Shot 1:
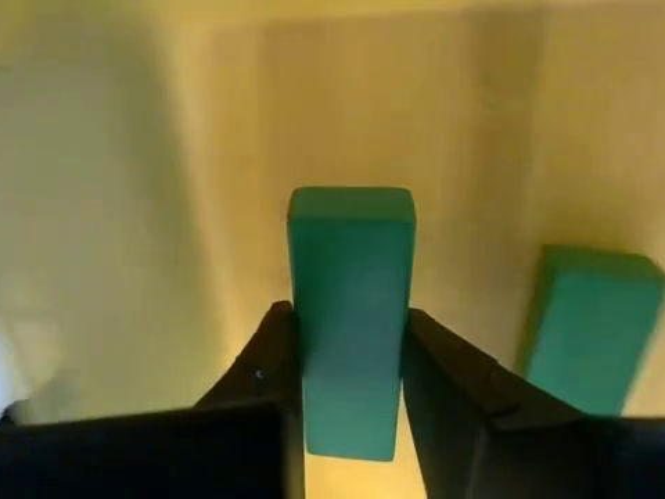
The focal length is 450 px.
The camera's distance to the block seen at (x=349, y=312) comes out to 89 millimeters.
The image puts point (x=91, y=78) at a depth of 129 millimeters.
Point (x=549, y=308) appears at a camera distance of 109 millimeters.
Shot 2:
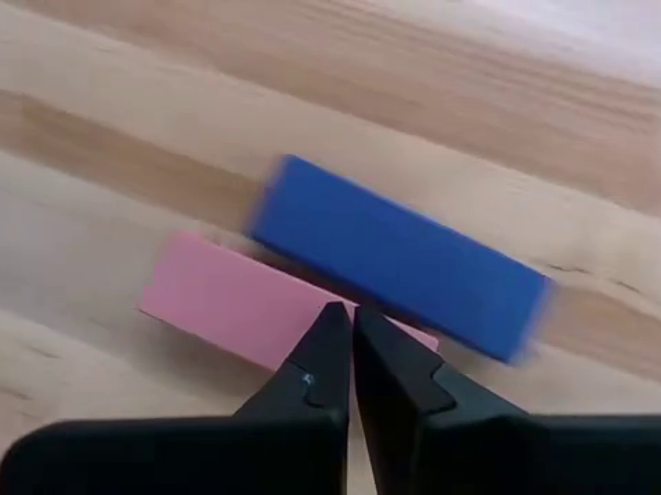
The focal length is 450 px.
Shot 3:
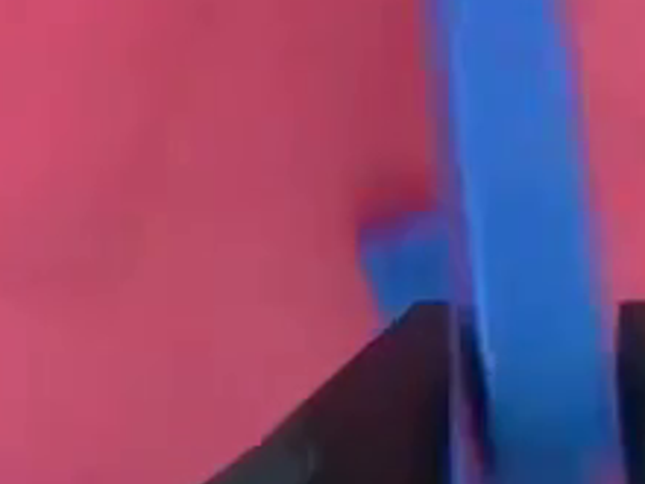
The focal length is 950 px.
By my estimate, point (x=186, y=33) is 163 millimeters from the camera.
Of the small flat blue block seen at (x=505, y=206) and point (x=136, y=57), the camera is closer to the small flat blue block seen at (x=505, y=206).
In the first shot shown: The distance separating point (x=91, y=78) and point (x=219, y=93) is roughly 41 millimeters.
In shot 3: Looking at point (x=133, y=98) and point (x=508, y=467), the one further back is point (x=133, y=98).
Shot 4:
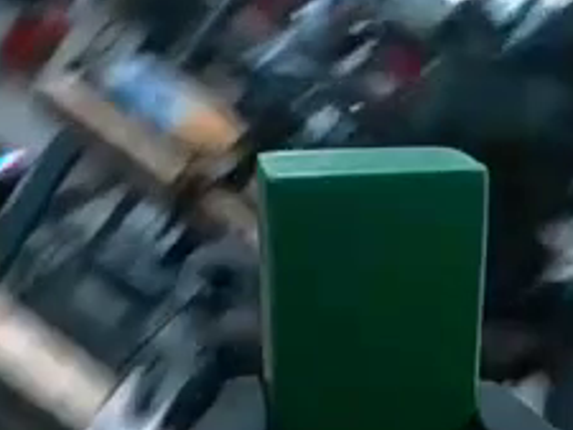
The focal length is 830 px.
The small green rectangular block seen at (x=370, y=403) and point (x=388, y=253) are 17 millimeters apart.
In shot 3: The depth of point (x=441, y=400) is 87 millimeters.
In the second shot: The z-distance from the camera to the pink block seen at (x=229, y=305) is 104 millimeters.
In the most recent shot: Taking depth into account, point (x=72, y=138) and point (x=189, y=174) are 239 millimeters apart.
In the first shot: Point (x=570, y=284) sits 105 millimeters from the camera.
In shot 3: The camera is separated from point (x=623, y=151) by 172 millimeters.
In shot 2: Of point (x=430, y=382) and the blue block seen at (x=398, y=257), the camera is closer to point (x=430, y=382).
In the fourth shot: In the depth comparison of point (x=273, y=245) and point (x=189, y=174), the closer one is point (x=273, y=245).
